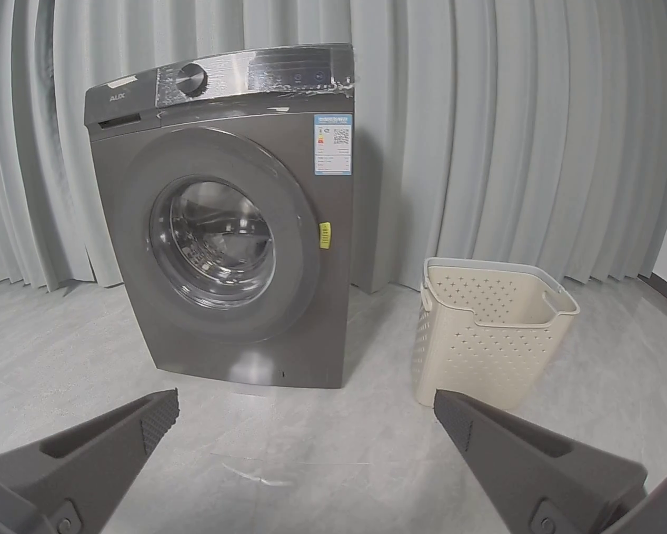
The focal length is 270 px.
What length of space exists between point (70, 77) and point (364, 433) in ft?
5.834

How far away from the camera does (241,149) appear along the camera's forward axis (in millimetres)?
452

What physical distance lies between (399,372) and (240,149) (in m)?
0.769

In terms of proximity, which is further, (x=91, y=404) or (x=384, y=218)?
(x=384, y=218)

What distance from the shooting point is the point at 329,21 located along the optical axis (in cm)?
75.4

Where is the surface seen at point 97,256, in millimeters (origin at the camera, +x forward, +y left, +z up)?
(1098, 1195, 42)

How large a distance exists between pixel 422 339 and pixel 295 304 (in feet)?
1.170

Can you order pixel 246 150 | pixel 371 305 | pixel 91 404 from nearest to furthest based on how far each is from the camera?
pixel 246 150 < pixel 91 404 < pixel 371 305

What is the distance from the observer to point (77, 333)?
2.818ft

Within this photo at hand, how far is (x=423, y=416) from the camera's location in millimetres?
693

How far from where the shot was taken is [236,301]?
626 millimetres

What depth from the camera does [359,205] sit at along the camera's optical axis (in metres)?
1.102

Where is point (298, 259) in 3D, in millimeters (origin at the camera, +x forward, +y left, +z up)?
(548, 69, 14)

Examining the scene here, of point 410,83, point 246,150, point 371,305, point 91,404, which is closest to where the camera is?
point 246,150

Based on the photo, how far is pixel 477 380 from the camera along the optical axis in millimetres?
639

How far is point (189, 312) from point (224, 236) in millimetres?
214

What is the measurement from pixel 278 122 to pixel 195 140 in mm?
162

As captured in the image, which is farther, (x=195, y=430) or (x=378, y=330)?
(x=378, y=330)

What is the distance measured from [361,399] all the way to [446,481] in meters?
0.311

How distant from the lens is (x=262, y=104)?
43.1 centimetres

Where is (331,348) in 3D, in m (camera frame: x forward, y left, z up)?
(0.682, 0.002, -0.205)

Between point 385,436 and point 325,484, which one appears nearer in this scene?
point 325,484

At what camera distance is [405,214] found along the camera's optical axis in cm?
114.8
